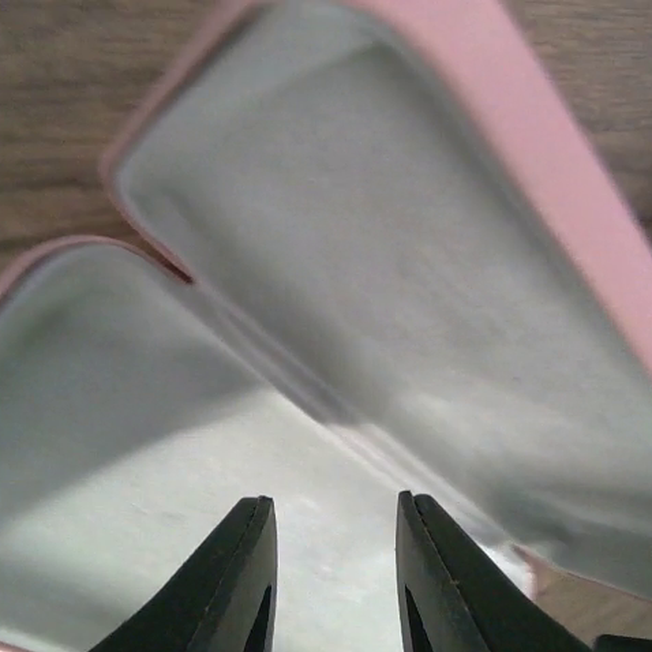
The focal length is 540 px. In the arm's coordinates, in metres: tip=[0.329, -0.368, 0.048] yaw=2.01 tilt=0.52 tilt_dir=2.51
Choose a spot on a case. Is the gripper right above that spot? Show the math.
Case: at (353, 348)
Where the gripper would land: (268, 451)
Gap right in the image ≈ 0.020 m
Gap up in the image ≈ 0.025 m
Image right, in the arm's axes = (cos(yaw), sin(yaw)) = (cos(2.01), sin(2.01)) = (-0.425, 0.905)
Image up, in the arm's axes = (-sin(yaw), cos(yaw)) = (-0.905, -0.425)
Move = gap right × image right + gap up × image up = 0.020 × (-0.425, 0.905) + 0.025 × (-0.905, -0.425) = (-0.031, 0.007) m
Goal = tip + move = (0.329, -0.368) + (-0.031, 0.007) = (0.298, -0.361) m
Length of the move = √((-0.031)² + 0.007²) = 0.032 m
Lined up (within 0.02 m)? 0.032 ≥ 0.02, so no
